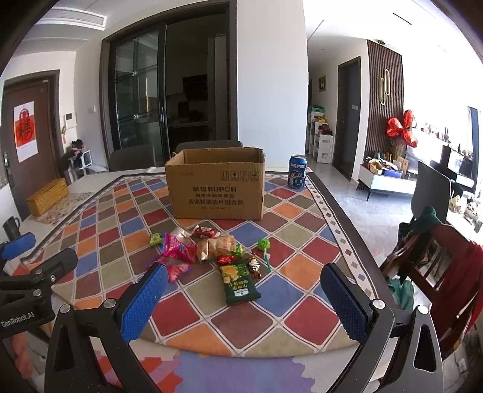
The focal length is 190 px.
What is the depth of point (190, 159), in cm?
52.9
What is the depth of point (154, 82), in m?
1.391
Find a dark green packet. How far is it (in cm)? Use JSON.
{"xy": [240, 290], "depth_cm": 26.2}
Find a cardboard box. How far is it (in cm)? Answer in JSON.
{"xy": [210, 183], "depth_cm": 41.3}
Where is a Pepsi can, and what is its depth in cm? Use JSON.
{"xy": [297, 164], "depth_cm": 58.8}
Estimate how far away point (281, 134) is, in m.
1.502
